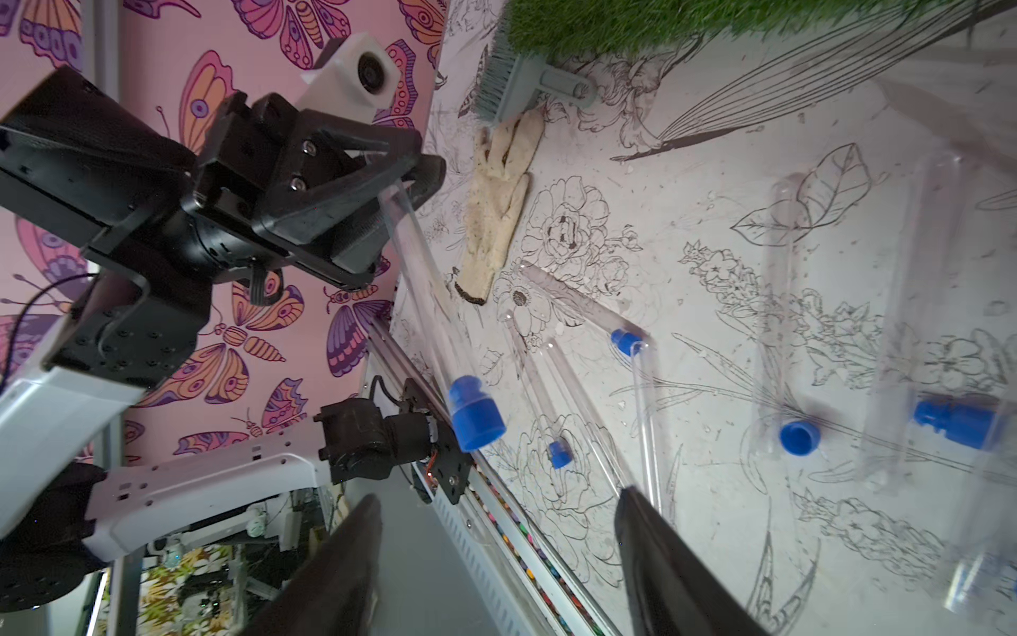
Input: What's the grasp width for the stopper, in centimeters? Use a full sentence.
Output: The breadth of the stopper is about 1.5 cm.
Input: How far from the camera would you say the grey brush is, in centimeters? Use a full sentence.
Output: The photo places the grey brush at a depth of 39.9 cm.
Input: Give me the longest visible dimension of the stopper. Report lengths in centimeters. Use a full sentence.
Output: Along its longest axis, the stopper measures 2.3 cm.
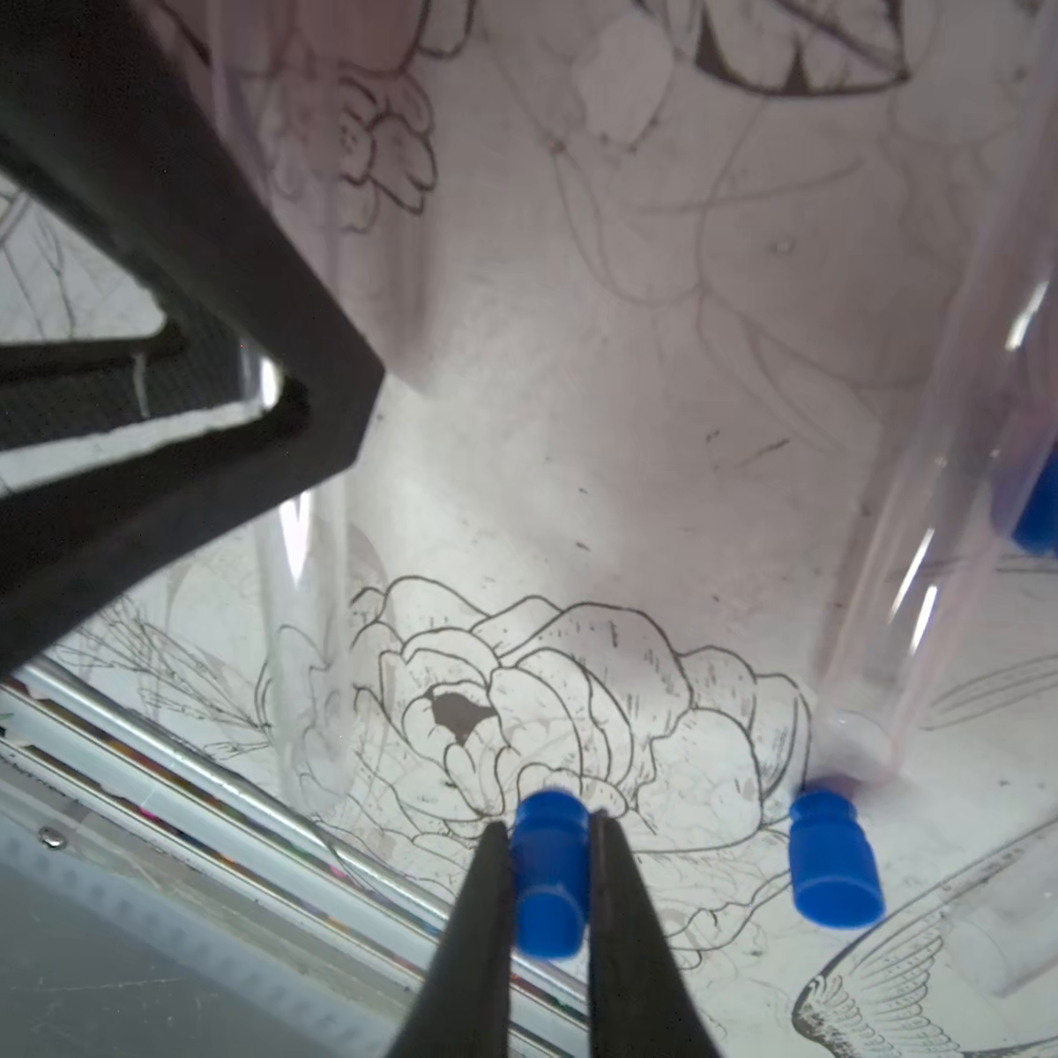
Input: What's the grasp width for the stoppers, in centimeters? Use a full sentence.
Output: The breadth of the stoppers is about 1.5 cm.
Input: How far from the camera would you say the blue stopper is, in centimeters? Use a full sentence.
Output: The photo places the blue stopper at a depth of 8.6 cm.
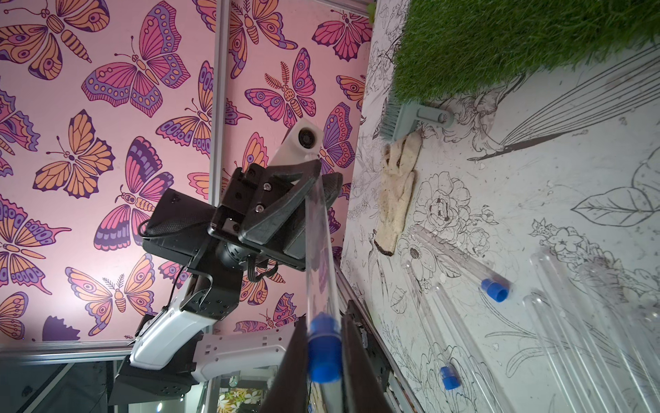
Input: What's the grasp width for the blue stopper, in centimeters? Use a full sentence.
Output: The breadth of the blue stopper is about 1.1 cm.
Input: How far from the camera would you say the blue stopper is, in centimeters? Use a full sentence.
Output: The photo places the blue stopper at a depth of 7.6 cm.
